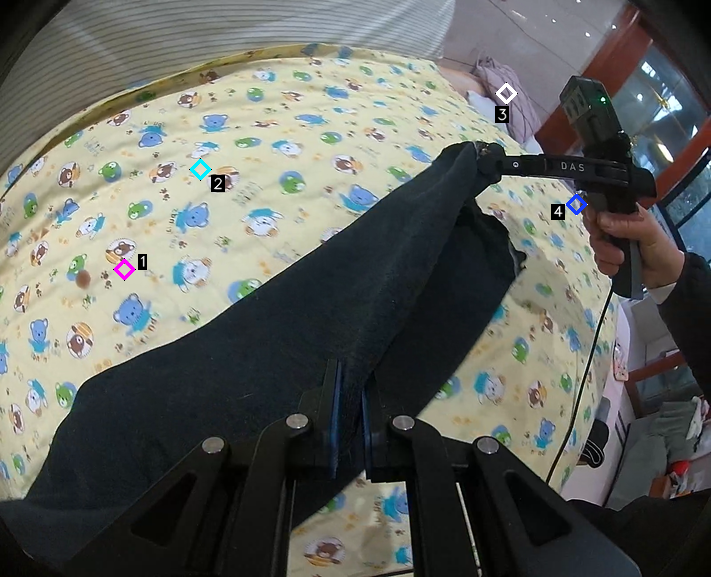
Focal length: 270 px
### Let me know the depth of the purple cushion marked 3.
around 869 mm

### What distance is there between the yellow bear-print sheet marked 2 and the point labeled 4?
around 682 mm

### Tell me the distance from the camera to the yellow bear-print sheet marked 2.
around 218 mm

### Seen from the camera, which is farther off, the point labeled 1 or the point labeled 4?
the point labeled 4

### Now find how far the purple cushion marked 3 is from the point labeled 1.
around 1504 mm

